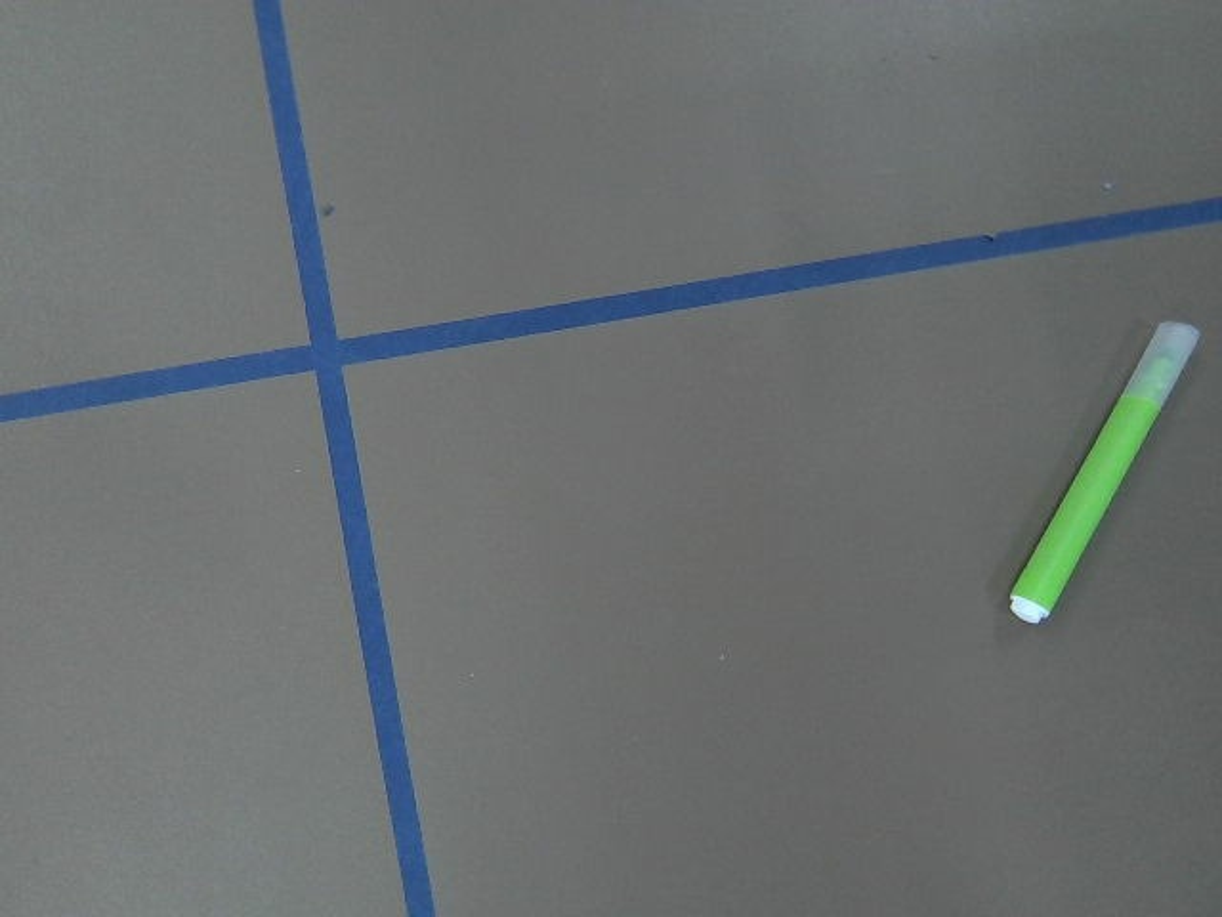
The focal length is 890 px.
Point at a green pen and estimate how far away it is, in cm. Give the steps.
Pixel: (1045, 574)
Opposite edges: (1021, 618), (1182, 323)
Size in pixels = √((1182 - 1021)² + (618 - 323)²) = 336 px
Actual size ≈ 13.6 cm
Depth = focal length × actual size / size in pixels = 890 × 13.6 / 336 = 36.0 cm
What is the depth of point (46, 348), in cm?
33.6
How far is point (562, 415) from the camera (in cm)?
34.8
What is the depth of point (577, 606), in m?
0.346
